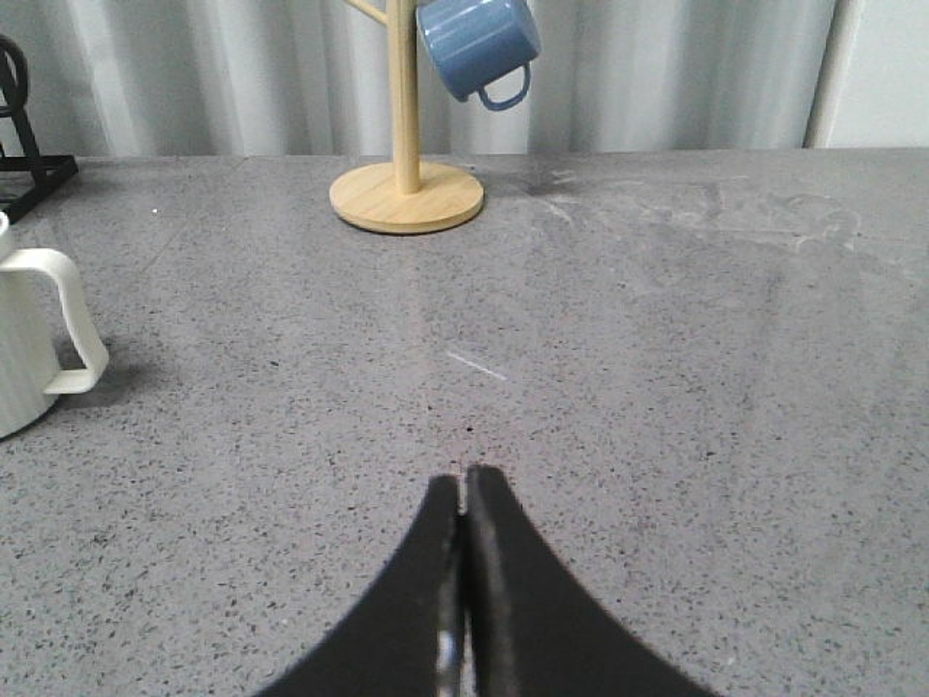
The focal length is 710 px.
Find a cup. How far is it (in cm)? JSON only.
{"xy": [479, 39], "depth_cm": 48.8}
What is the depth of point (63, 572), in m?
0.29
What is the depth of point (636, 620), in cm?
26.4
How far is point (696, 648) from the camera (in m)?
0.25
